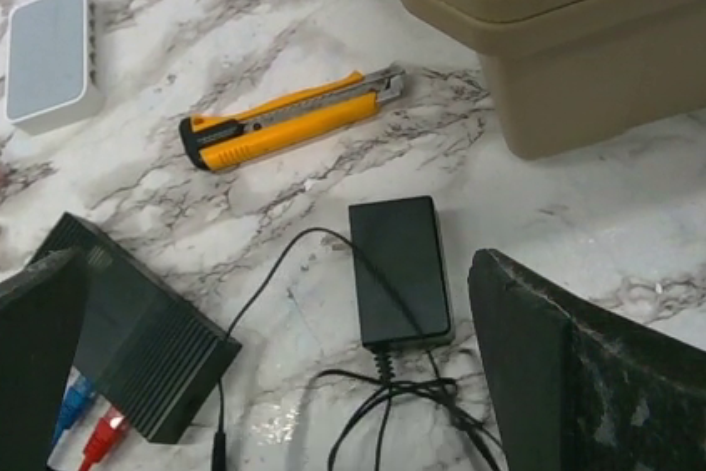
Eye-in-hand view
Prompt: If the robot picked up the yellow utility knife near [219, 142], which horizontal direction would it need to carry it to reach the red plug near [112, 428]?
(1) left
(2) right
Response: 1

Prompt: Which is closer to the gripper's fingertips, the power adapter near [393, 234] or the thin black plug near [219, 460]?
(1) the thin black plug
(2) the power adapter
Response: 2

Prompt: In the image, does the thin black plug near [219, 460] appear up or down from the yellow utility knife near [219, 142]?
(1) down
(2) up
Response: 1

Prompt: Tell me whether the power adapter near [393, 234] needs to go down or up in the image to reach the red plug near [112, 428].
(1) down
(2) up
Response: 1

